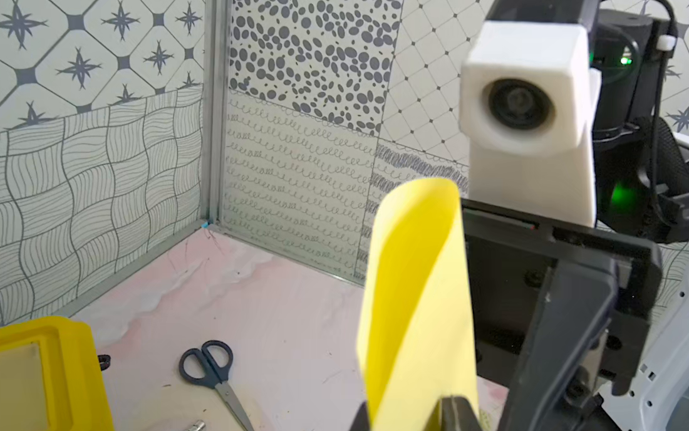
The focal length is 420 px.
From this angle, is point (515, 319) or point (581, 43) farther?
point (515, 319)

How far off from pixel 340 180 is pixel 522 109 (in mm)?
748

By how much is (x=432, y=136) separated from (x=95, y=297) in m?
0.605

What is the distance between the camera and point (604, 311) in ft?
0.411

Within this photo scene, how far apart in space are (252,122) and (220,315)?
360 millimetres

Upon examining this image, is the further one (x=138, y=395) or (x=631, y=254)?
(x=138, y=395)

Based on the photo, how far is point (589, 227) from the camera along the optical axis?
15.2 cm

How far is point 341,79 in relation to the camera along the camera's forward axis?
30.38 inches

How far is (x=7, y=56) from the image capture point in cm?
54.1

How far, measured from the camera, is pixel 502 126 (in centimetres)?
12.0

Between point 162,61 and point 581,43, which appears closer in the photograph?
point 581,43

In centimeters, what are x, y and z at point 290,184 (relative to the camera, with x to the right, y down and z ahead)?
(-10.5, -6.4, 90.9)

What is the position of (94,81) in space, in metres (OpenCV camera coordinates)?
(-0.343, -0.181, 0.650)

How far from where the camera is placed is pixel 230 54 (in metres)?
0.846

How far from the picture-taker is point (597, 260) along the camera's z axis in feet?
0.448

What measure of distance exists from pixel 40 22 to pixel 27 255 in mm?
287

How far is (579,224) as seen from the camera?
0.153 meters

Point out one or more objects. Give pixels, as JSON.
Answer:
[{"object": "paper", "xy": [419, 286]}]
